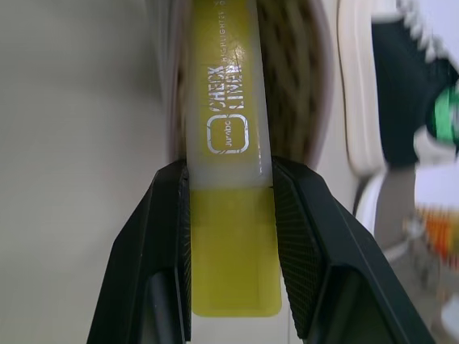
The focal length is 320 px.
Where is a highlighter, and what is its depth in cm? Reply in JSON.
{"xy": [226, 102], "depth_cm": 9.6}
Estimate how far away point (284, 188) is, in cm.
8.1
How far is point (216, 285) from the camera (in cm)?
9.2
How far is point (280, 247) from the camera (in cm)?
8.7
